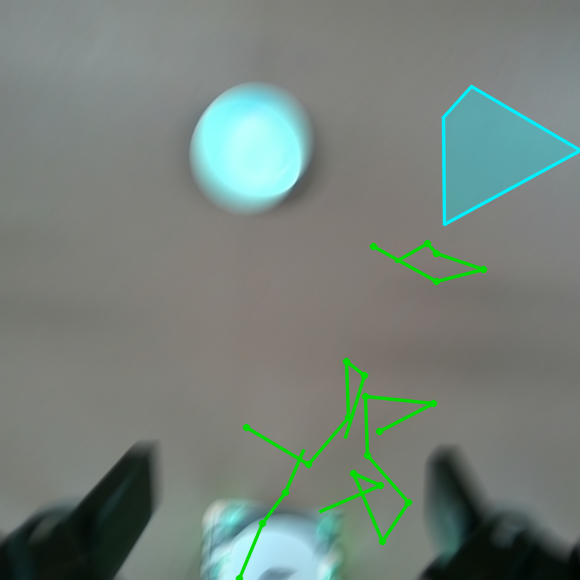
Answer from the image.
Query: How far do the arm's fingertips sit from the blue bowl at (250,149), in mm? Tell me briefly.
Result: About 446 mm straight-line.
